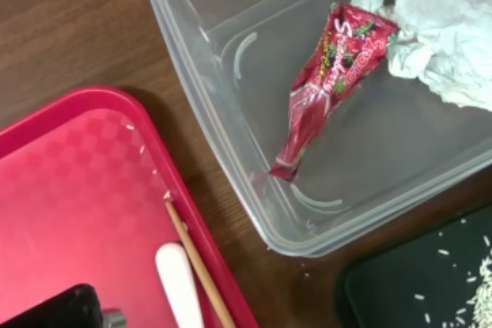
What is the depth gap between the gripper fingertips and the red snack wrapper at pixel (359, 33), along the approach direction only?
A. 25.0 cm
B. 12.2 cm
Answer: A. 25.0 cm
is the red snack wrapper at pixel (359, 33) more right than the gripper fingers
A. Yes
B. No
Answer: A. Yes
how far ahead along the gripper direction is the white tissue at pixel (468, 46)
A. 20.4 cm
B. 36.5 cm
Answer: A. 20.4 cm
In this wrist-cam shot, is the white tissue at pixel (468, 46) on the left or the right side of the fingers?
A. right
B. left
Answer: A. right
